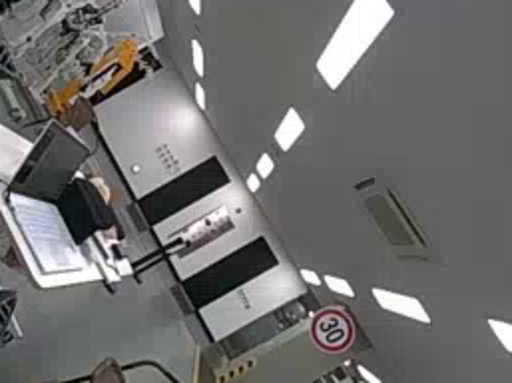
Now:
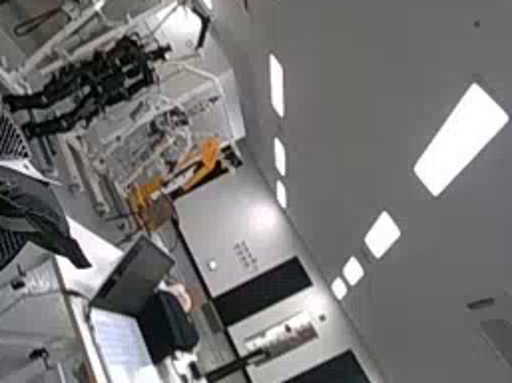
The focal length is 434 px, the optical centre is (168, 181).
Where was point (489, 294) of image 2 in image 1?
[370, 174]
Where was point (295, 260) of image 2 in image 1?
[214, 159]
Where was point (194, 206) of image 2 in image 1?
[114, 111]
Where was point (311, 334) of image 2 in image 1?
[229, 225]
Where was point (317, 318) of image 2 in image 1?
[234, 211]
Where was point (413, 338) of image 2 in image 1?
[313, 220]
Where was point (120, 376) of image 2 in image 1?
[43, 249]
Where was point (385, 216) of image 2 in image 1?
[292, 112]
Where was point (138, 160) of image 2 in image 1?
[52, 63]
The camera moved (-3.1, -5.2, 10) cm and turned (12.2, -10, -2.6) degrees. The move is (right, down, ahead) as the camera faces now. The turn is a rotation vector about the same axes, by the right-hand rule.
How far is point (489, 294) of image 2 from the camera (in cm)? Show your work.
Same point in image 1: (370, 174)
Lens distortion: small
With the camera's turn undone = (370, 174) rotated by (-12.2, 10, 2.6) degrees = (476, 284)
Shift in x = 476 - 489 = -13 px
Pixels from centre = 476 - 168 = 308 px
Depth = (focal length × move right - pixels from centre × move ahead) / shift = (434 × (-3.1) - 308 × 10) / (-13) = (-1345.4 - 3080) / (-13) = -4425.4 / (-13) = 340.4 cm
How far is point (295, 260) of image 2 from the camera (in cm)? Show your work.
Same point in image 1: (214, 159)
Lens distortion: small
With the camera's turn undone = (214, 159) rotated by (-12.2, 10, 2.6) degrees = (293, 257)
Shift in y = 257 - 260 = -3 px, too small to triangulate
Depth ≈ 908.2 cm
